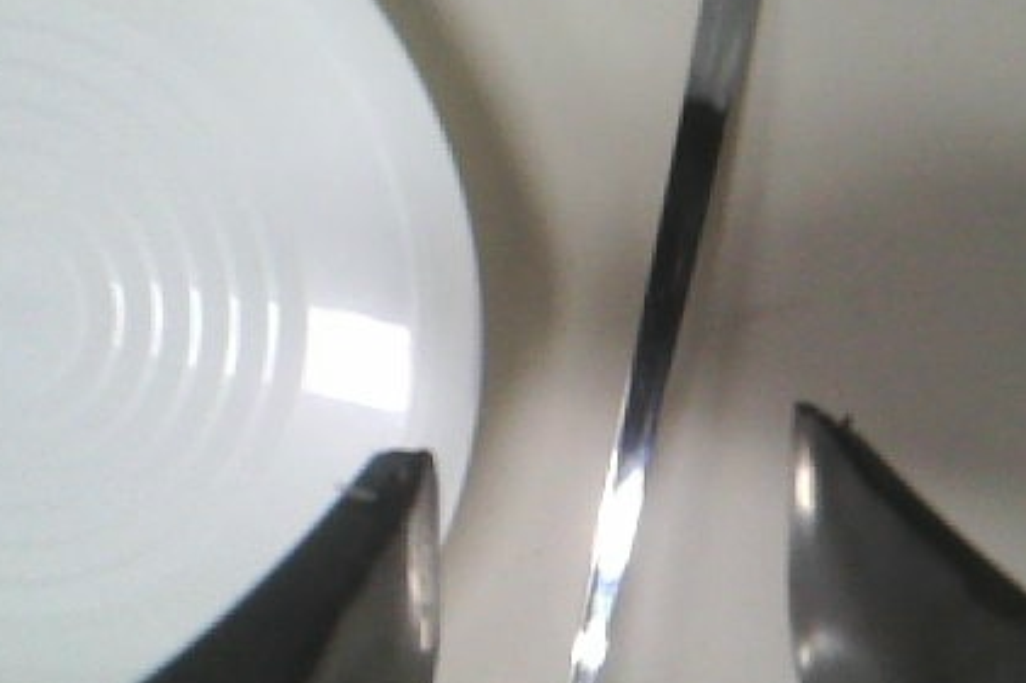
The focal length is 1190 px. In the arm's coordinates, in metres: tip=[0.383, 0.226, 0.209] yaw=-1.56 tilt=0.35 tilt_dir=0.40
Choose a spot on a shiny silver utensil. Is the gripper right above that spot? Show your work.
Shiny silver utensil: pixel (684, 207)
Spot straight below the gripper: (694, 373)
Error right in the image ≈ -0.001 m
Error up in the image ≈ 0.029 m
Image right, in the arm's axes = (cos(yaw), sin(yaw)) = (cos(-1.56), sin(-1.56)) = (0.011, -1.000)
Image up, in the arm's axes = (-sin(yaw), cos(yaw)) = (1.000, 0.011)
Move = error right × image right + error up × image up = -0.001 × (0.011, -1.000) + 0.029 × (1.000, 0.011) = (0.029, 0.001) m
Goal = tip + move = (0.383, 0.226) + (0.029, 0.001) = (0.412, 0.227) m
Length of the move = √(0.029² + 0.001²) = 0.029 m
Lined up (within 0.02 m)? 0.029 ≥ 0.02, so no
